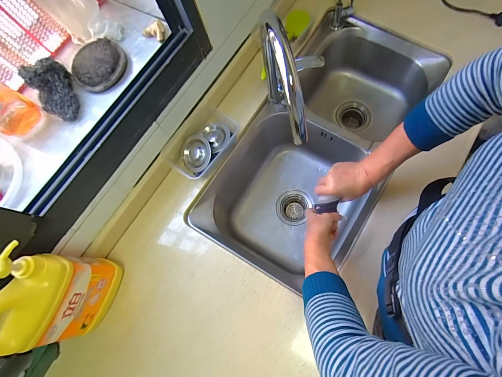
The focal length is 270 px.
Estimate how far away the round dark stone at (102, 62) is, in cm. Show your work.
Endpoints: (71, 65), (127, 64)
True span: about 11.4 cm
Span in pixels = sqrt((127 - 71)^2 + (65 - 64)^2) = 56 px
Depth = focal length * true span / span in pixels = 270 * 11.4 / 56 = 55.0 cm
